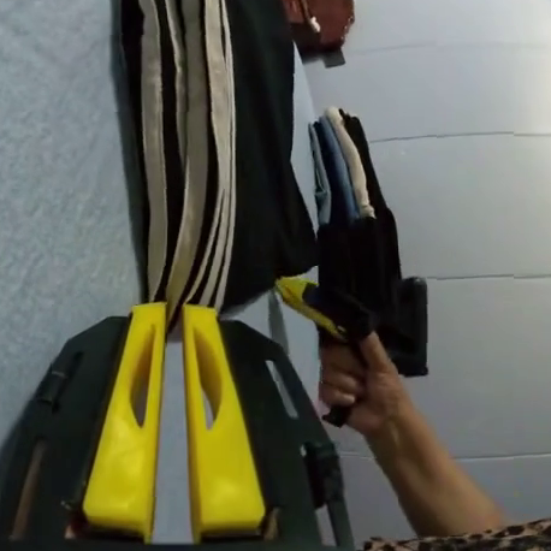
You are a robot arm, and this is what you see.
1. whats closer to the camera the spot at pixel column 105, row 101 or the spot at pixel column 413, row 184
the spot at pixel column 105, row 101
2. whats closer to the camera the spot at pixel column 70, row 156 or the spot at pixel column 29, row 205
the spot at pixel column 29, row 205
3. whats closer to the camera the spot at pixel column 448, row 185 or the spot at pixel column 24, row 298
the spot at pixel column 24, row 298
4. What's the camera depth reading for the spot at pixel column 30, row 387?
about 0.099m
